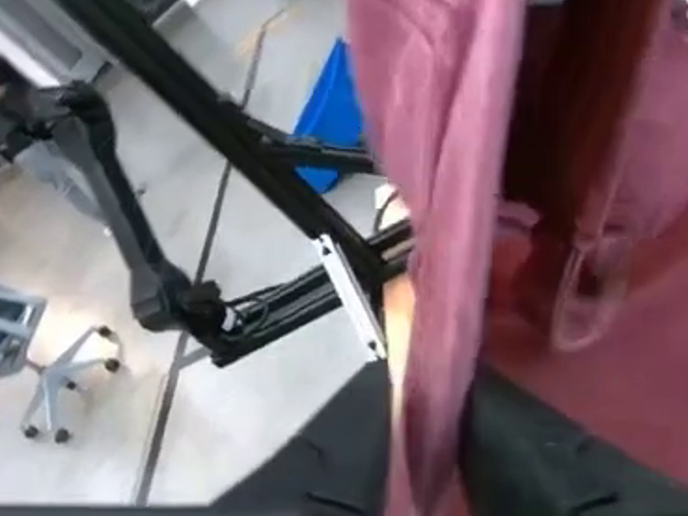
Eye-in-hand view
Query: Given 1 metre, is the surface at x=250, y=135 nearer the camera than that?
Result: Yep.
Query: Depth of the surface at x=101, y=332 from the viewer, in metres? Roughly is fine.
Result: Around 3.4 metres.
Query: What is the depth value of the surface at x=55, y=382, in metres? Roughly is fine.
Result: Around 3.2 metres.
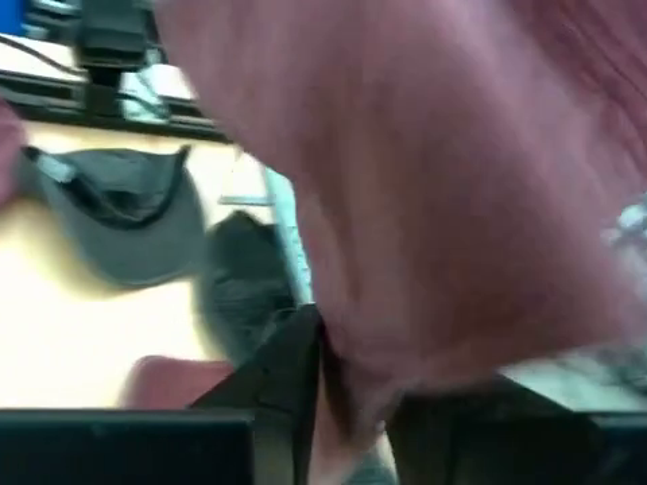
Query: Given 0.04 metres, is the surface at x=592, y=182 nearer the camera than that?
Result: Nope.
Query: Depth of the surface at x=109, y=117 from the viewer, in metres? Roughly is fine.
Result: Around 0.6 metres.
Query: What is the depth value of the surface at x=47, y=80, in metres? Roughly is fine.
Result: Around 0.6 metres.
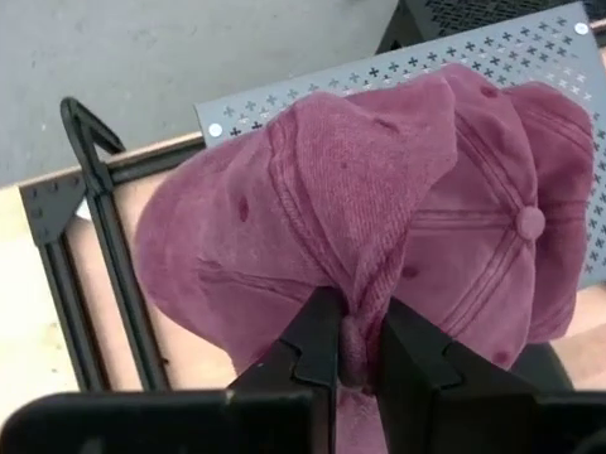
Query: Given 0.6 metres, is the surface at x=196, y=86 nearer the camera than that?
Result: Nope.
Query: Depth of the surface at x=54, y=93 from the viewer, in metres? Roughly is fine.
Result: Around 1.3 metres.
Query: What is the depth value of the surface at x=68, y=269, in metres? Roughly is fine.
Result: Around 0.4 metres.
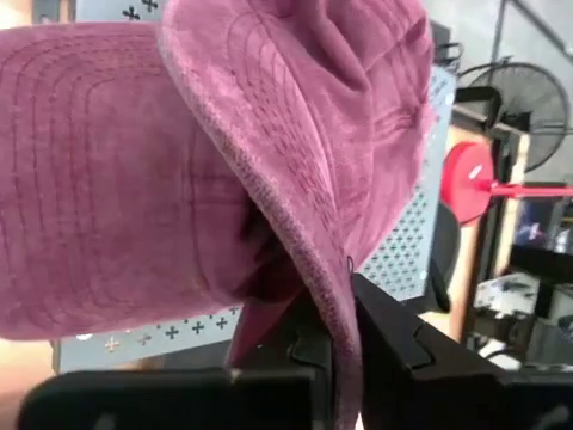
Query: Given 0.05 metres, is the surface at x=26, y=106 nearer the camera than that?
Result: Nope.
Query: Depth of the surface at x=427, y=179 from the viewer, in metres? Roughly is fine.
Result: Around 0.4 metres.
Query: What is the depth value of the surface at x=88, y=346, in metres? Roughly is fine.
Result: Around 0.2 metres.
